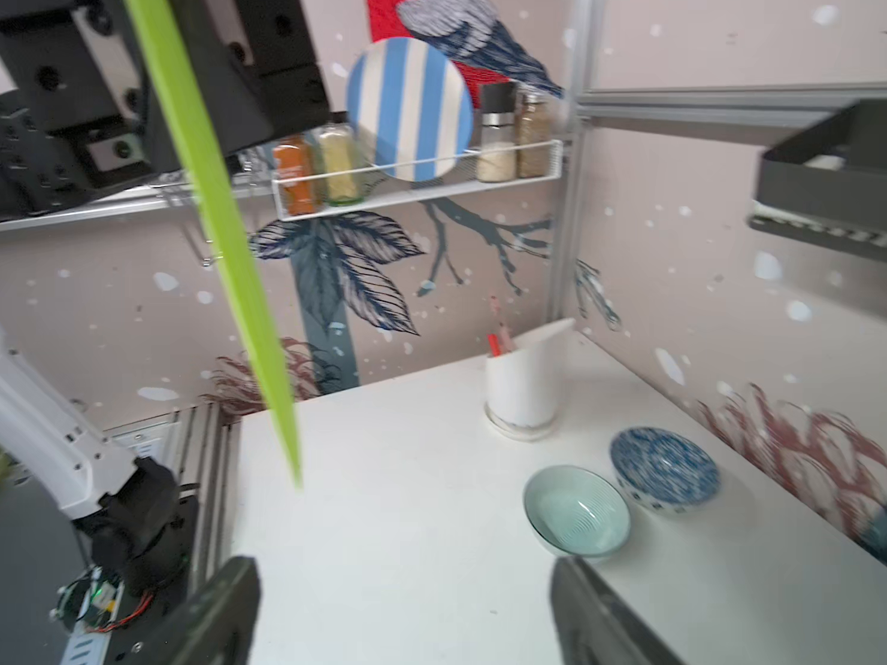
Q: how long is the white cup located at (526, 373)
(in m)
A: 0.163 meters
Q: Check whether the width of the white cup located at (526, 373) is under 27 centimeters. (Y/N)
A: Y
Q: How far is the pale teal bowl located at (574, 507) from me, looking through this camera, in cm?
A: 49.0 centimeters
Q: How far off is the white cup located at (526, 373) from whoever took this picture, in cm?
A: 55.9 centimeters
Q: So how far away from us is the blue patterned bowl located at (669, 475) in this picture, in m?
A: 0.534 meters
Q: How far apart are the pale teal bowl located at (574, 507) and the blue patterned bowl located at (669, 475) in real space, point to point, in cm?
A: 15.4 centimeters
